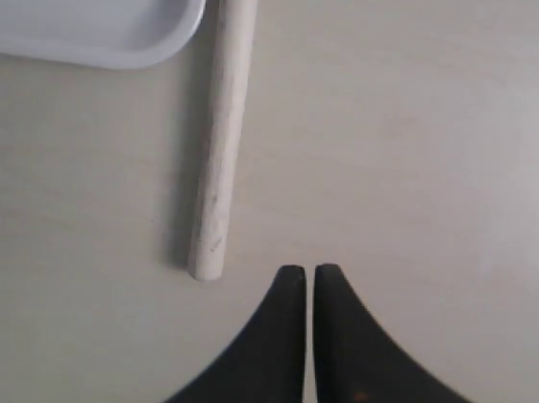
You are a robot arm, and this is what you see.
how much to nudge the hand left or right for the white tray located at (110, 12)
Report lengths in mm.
75 mm to the left.
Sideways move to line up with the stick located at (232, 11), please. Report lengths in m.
0.030 m to the left.
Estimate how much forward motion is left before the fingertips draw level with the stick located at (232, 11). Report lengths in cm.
Approx. 9.7 cm.
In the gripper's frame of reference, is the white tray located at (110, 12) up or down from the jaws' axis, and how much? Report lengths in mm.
66 mm up.
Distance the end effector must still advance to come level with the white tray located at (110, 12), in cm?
Approx. 9.3 cm.
